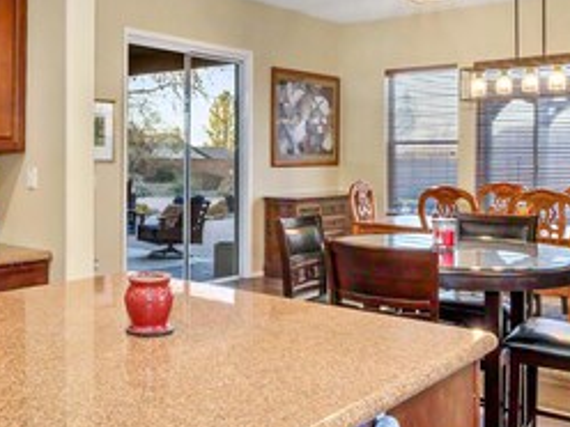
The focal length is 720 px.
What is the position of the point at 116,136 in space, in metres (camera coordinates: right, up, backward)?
(-1.37, 0.63, -5.60)

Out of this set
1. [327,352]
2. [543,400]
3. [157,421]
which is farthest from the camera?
[543,400]

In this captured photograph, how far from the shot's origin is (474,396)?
70.5 inches

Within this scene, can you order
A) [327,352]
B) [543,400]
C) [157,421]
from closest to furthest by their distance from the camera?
[157,421] → [327,352] → [543,400]

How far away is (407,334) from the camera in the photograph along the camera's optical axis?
1764mm

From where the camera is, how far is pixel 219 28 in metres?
6.62

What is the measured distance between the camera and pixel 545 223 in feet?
18.3

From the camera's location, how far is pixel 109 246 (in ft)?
18.7

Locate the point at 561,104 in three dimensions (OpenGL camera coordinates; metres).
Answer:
(2.60, 1.08, -7.17)

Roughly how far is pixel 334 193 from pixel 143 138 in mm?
2692

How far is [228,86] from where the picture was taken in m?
6.91

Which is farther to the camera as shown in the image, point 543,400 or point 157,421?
point 543,400

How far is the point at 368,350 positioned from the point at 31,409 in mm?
737

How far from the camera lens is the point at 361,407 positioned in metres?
1.27

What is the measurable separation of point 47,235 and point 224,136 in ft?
11.0

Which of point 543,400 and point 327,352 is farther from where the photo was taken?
point 543,400

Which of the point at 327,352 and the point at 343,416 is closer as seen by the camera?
the point at 343,416

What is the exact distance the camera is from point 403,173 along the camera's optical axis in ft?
26.9

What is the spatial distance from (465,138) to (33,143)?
5.11m

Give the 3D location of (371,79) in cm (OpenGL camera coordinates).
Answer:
(95, 155, -822)

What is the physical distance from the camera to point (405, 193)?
27.0 feet

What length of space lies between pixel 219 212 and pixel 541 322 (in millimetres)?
3986

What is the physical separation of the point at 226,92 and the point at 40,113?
3.35m
